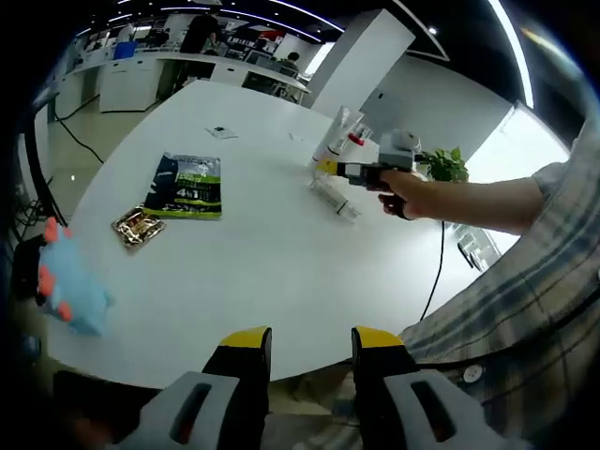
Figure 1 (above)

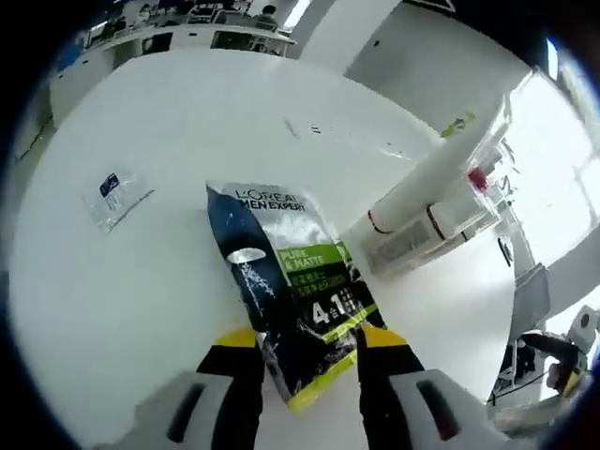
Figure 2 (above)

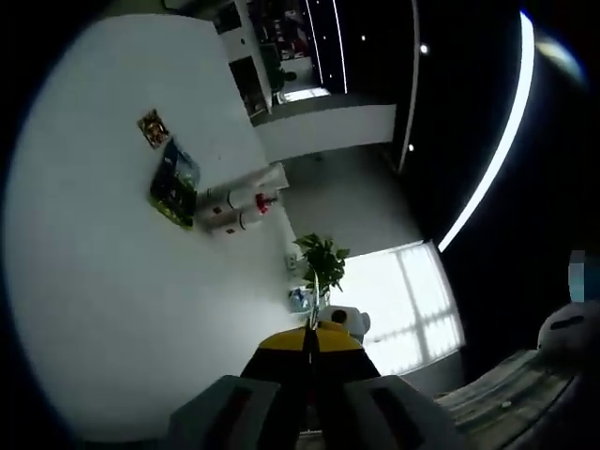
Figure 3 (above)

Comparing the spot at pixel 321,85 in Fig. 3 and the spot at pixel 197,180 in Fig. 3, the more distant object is the spot at pixel 321,85 in Fig. 3.
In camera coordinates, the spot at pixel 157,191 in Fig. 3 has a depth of 8.8in.
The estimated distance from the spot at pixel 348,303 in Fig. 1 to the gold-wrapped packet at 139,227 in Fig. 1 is 12.0in.
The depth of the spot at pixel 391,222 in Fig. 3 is 110.7in.
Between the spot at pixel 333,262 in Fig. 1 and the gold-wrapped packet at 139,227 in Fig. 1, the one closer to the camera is the gold-wrapped packet at 139,227 in Fig. 1.
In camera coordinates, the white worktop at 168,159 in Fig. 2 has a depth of 5.9in.
